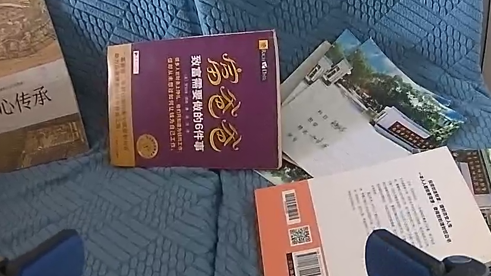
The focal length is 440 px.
Q1. When the purple book at (199, 102) and the orange-backed book at (314, 226) are slid together sideways, which edge of the orange-backed book at (314, 226) makes contact, left or right?
1: right
2: left
A1. 2

Q2. Turn the picture a quarter turn clockwise: would the tan book at (8, 73) be above or below the orange-backed book at (314, 226)?
1: above
2: below
A2. 1

Q3. If the tan book at (8, 73) and the purple book at (199, 102) traded places in a tray, with the purple book at (199, 102) moving to where the tan book at (8, 73) is, which way in the image would the purple book at (199, 102) move, right or left?
1: right
2: left
A3. 2

Q4. A horizontal line sweeps up the photo from the bottom edge. Which of the orange-backed book at (314, 226) or the tan book at (8, 73) does it touch first?
1: the tan book
2: the orange-backed book
A4. 2

